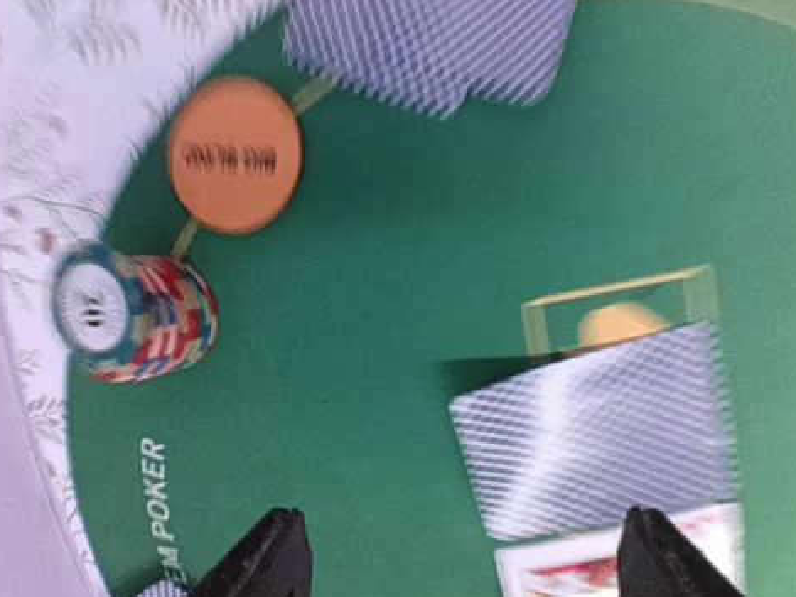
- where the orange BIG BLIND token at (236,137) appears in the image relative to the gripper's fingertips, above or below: above
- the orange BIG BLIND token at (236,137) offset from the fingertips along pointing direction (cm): 11.6
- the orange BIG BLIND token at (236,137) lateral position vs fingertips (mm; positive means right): -76
